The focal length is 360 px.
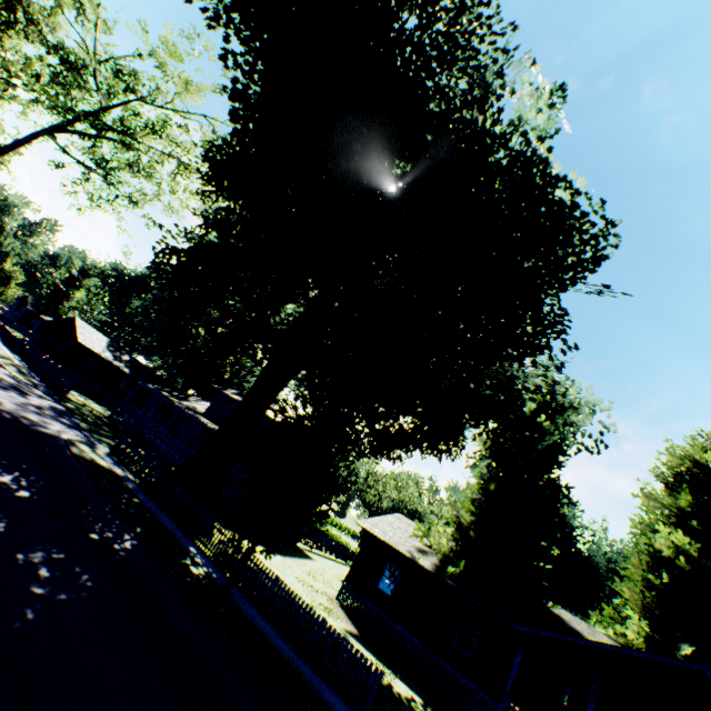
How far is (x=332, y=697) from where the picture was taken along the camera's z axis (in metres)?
10.5

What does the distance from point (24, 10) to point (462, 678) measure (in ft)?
138

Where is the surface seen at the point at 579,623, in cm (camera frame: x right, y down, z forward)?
(1307, 1566, 2075)

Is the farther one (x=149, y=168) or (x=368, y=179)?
(x=149, y=168)

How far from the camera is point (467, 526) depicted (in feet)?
78.2

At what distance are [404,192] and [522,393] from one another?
49.7ft

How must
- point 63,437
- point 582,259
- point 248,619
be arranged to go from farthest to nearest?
point 63,437 → point 582,259 → point 248,619

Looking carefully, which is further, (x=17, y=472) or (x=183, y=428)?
(x=183, y=428)

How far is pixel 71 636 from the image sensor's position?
685 cm

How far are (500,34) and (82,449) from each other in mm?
26469

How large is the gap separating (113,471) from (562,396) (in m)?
24.8

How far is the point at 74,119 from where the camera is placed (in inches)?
890

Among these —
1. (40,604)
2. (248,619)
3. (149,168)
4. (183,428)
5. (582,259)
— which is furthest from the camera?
(183,428)

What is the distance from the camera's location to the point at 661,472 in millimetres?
30812

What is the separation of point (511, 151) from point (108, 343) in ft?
169

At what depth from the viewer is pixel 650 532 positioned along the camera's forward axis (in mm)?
29266

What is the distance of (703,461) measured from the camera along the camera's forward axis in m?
27.5

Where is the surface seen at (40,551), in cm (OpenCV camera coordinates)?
(-772, 480, 871)

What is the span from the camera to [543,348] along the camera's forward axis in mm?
14281

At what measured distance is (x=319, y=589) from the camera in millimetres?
22188

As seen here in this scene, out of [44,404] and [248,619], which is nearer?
[248,619]

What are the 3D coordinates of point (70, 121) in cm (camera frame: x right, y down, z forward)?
(-1812, -1487, 2261)

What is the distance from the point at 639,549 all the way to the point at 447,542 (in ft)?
56.2
